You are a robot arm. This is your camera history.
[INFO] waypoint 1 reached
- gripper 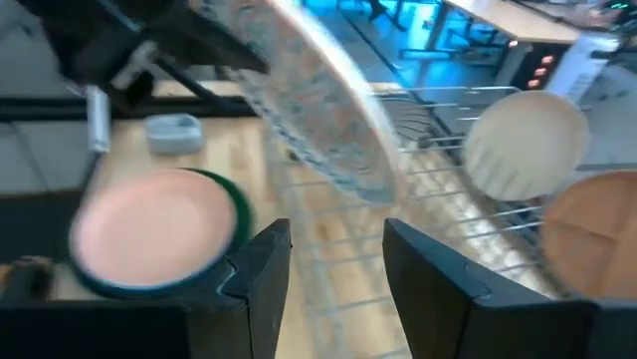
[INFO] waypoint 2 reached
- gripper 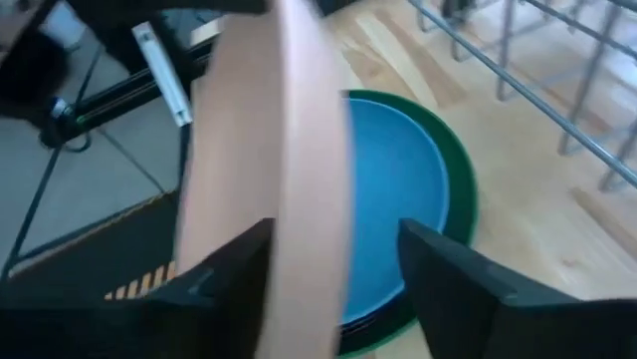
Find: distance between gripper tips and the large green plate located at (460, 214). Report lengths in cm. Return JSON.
{"result_cm": 14.1}
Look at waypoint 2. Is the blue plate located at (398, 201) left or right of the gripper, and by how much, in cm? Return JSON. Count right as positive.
{"right_cm": 4.8}
